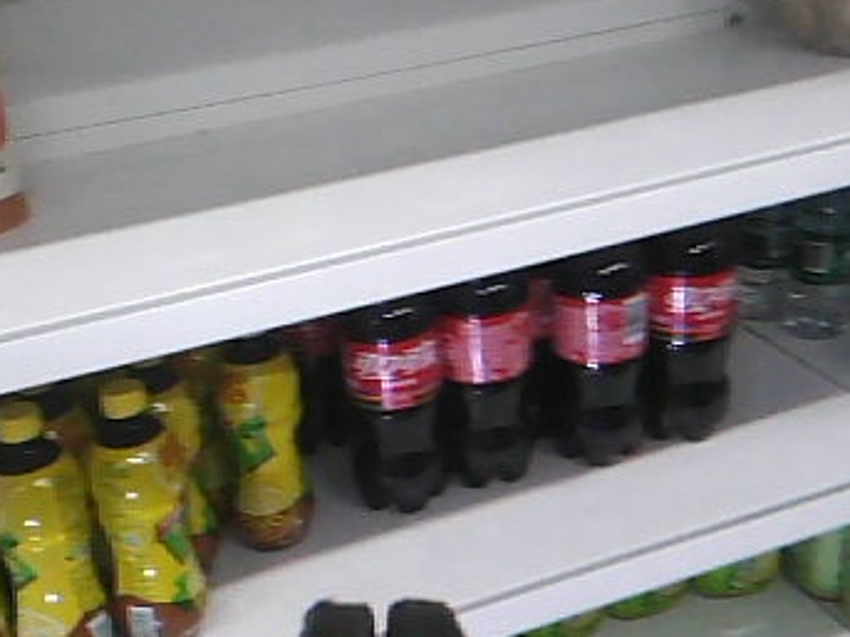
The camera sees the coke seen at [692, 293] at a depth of 99.9 centimetres.
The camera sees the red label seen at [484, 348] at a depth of 97.0 centimetres.
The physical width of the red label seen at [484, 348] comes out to 7.0 centimetres.
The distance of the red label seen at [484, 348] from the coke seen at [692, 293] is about 18.0 centimetres.
